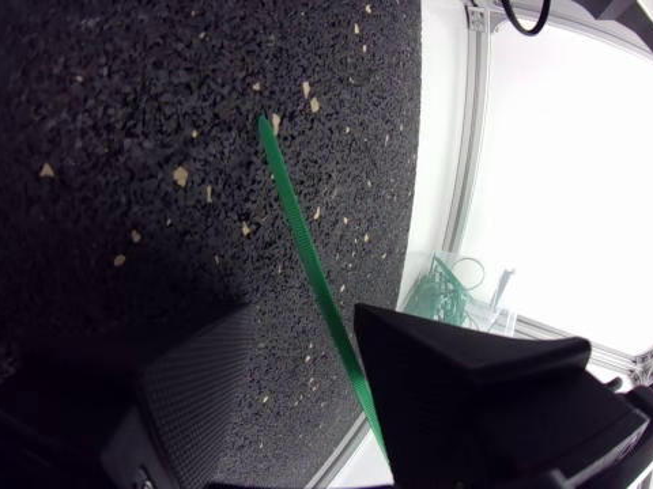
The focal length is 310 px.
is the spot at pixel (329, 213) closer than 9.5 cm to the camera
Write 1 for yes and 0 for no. 0
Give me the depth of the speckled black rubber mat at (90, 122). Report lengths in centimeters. 4.7
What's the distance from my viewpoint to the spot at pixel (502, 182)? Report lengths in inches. 22.2
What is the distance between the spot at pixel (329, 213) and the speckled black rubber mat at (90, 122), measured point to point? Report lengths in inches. 4.5
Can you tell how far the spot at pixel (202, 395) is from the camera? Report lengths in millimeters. 65
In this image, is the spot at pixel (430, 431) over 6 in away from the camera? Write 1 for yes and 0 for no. 0
